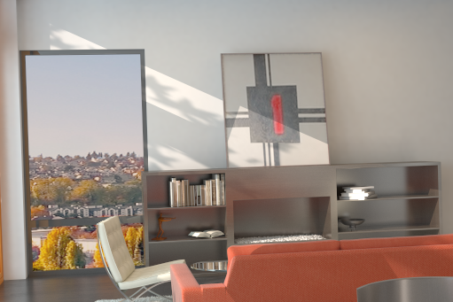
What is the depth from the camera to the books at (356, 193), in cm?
904.9
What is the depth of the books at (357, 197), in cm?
904.9
